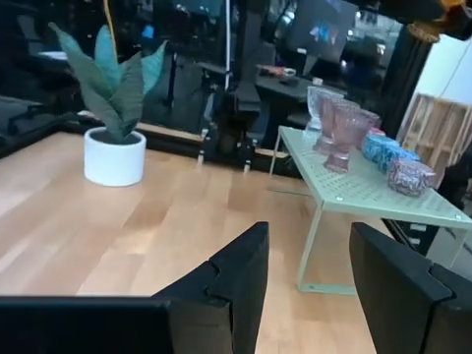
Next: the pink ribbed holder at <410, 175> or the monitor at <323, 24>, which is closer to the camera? It's the pink ribbed holder.
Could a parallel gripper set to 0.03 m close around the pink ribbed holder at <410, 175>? No
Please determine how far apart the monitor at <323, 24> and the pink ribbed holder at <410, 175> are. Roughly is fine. Just about 1.03 m.
